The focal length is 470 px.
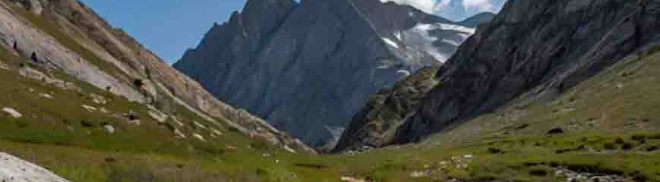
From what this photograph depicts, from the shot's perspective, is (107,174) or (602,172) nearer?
(107,174)

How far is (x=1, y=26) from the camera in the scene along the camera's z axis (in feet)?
225

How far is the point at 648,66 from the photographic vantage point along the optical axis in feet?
238

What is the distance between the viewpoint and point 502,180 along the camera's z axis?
2841cm

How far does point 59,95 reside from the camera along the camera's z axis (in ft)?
141

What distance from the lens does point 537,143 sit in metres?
46.1

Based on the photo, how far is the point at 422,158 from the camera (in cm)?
5093

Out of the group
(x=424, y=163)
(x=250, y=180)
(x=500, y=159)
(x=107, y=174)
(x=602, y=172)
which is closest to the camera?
(x=107, y=174)

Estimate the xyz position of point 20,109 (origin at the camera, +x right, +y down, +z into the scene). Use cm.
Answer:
(-2028, 120, 3117)

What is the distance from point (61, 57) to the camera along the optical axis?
7238 centimetres

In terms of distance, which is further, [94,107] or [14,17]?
[14,17]

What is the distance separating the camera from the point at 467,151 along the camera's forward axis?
51807 millimetres

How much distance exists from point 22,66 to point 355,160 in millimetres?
45537

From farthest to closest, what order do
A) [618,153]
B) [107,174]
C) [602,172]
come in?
[618,153]
[602,172]
[107,174]

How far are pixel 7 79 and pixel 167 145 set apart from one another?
17.7 m

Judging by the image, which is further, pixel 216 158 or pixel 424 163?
pixel 424 163

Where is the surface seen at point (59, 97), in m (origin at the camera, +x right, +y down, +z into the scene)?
(-23.82, 0.55, 41.79)

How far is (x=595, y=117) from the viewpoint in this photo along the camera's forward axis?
55162 millimetres

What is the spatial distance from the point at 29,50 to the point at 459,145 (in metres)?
63.9

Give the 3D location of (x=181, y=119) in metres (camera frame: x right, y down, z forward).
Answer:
(-21.78, 4.13, 69.48)

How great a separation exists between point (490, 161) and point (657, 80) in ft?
128

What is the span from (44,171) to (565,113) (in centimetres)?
7029

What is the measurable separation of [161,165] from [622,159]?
25052 millimetres
